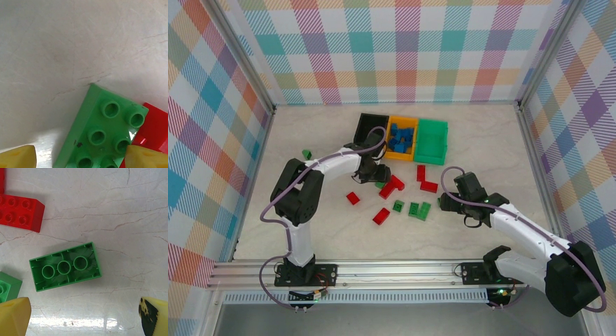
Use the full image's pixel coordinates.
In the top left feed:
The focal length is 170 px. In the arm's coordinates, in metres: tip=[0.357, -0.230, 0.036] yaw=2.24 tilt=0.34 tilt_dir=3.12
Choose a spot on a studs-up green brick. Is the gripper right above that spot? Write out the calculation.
Studs-up green brick: pixel (95, 137)
Going straight down, the gripper lands at: (80, 154)
Gap right in the image ≈ 0.006 m
Gap up in the image ≈ 0.011 m
Image right, in the arm's axes = (cos(yaw), sin(yaw)) = (cos(2.24), sin(2.24)) = (-0.620, 0.784)
Image up, in the arm's axes = (-sin(yaw), cos(yaw)) = (-0.784, -0.620)
Move = gap right × image right + gap up × image up = 0.006 × (-0.620, 0.784) + 0.011 × (-0.784, -0.620) = (-0.012, -0.002) m
Goal = tip + move = (0.357, -0.230) + (-0.012, -0.002) = (0.345, -0.232) m
Distance to move = √((-0.012)² + (-0.002)²) = 0.012 m
Lined up (within 0.02 m)? 0.012 < 0.02, so yes
